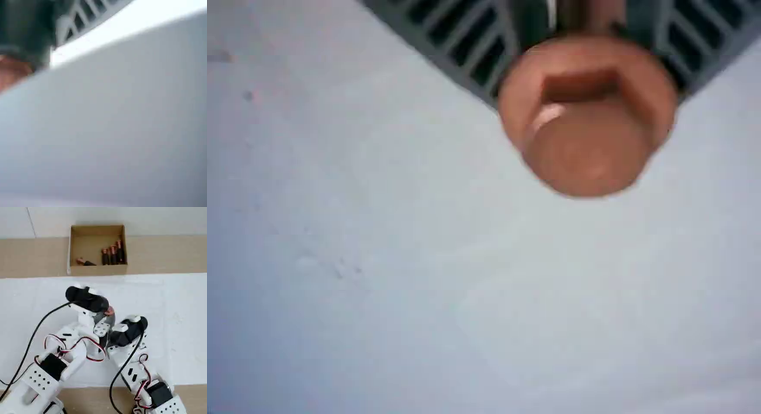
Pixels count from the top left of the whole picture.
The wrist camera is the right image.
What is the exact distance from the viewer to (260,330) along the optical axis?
0.19 meters

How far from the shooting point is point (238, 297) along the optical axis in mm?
198

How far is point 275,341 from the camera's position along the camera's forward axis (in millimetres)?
193

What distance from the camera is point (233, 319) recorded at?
19.3cm

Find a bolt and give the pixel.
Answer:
(588, 129)

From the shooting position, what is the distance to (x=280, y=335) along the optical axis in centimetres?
19.5
